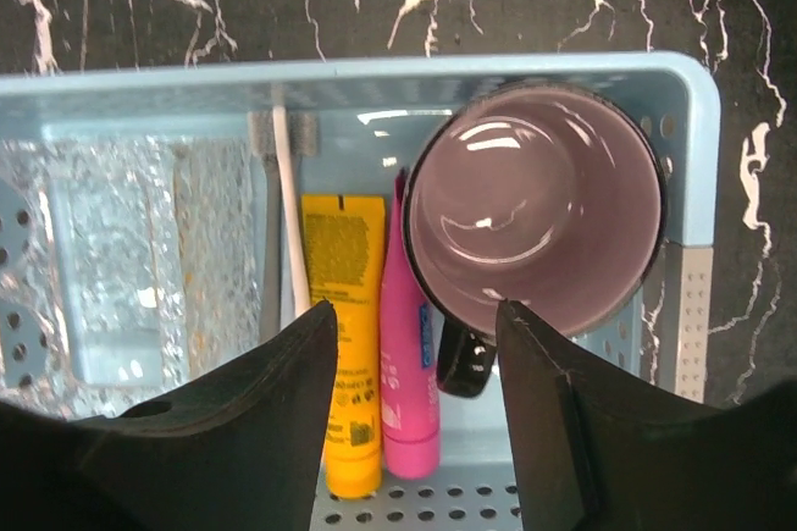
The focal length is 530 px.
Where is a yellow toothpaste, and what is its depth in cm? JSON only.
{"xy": [342, 220], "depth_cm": 24.7}
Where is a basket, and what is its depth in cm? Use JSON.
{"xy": [68, 165], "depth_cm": 17.5}
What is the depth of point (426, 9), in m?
0.246
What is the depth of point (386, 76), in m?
0.173
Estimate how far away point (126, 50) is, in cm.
24.8
